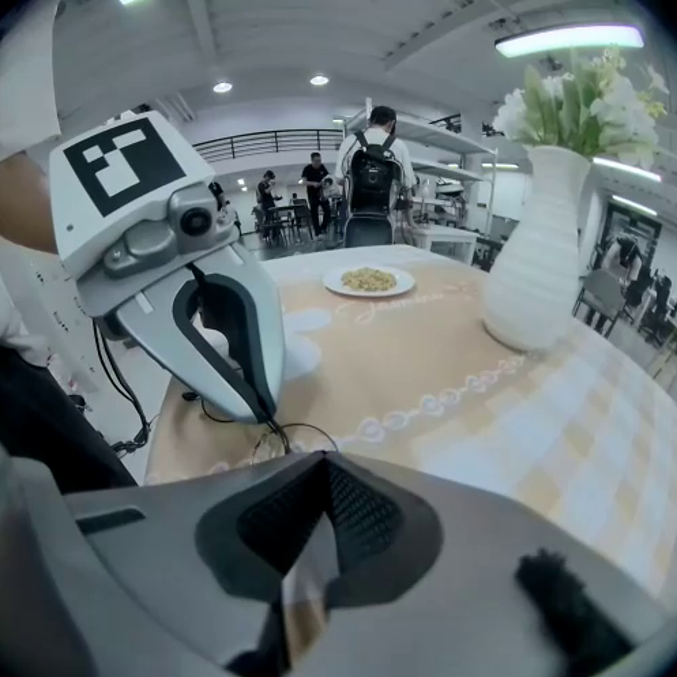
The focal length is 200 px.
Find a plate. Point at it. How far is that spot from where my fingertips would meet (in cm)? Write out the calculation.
Where the fingertips would meet: pixel (317, 446), depth ~ 10.7 cm
Plate: pixel (333, 282), depth ~ 33.2 cm
Forward = object depth - fingertip depth = 33.2 - 10.7 = 22.5 cm
Right of the fingertips ~ 1.1 cm
Down from the fingertips ~ -16.7 cm
Distance = sqrt(forward**2 + right**2 + down**2) = sqrt(22.5**2 + 1.1**2 + (-16.7)**2) = 28.0 cm
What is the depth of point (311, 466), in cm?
9.6
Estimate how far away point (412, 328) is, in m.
0.223
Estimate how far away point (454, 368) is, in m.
0.169
